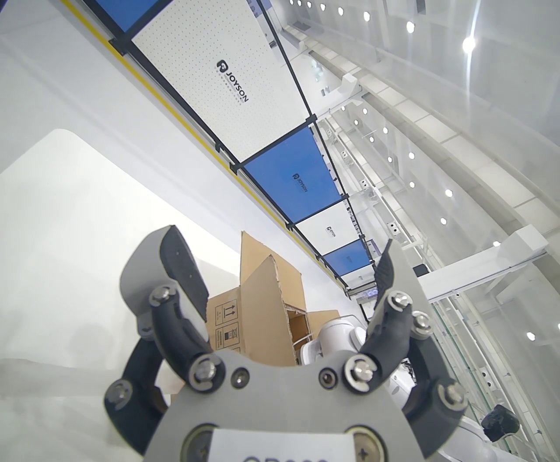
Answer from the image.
Range to pixel [505, 109]?
5.2 m

What's the camera depth reading for pixel [174, 161]?
1.7 m

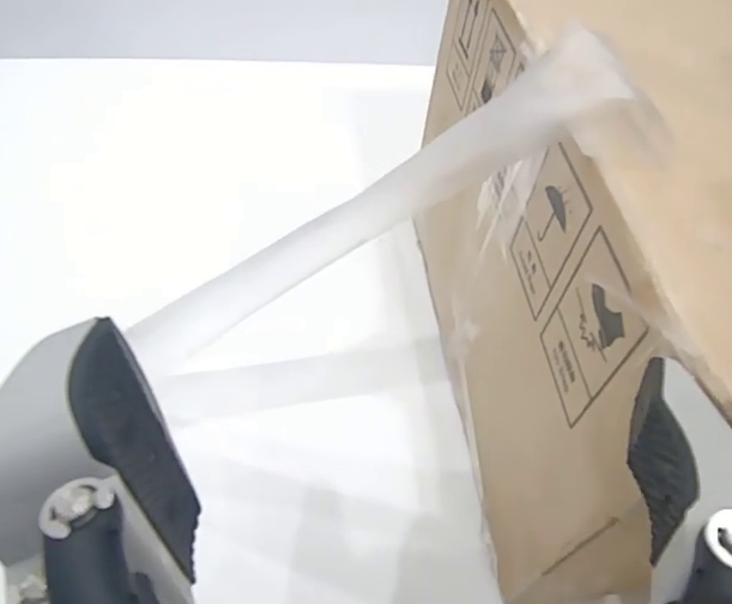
Range to pixel [451, 426]?
0.3 m

What's the camera depth reading for pixel [274, 193]?
0.4 m

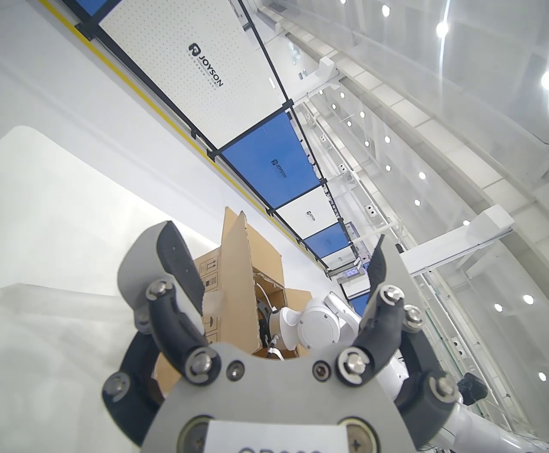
Range to pixel [413, 179]?
7.6 m

What's the camera depth reading for pixel [345, 185]?
8.0 m

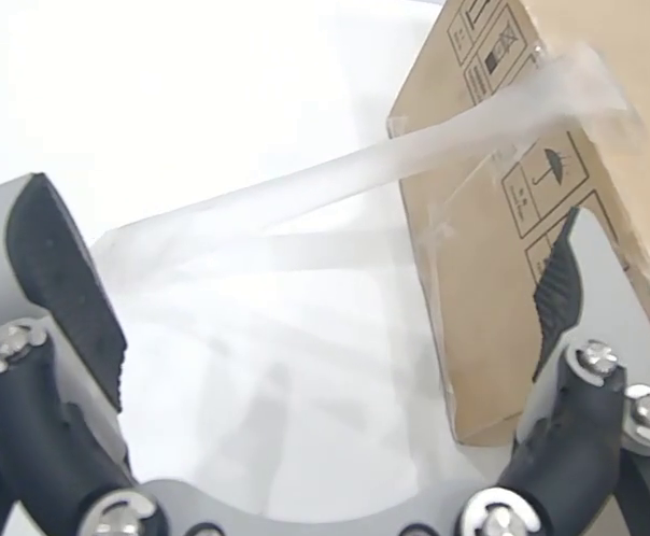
Range to pixel [146, 126]?
0.3 m

What's the camera depth reading for pixel [574, 53]?
0.2 m

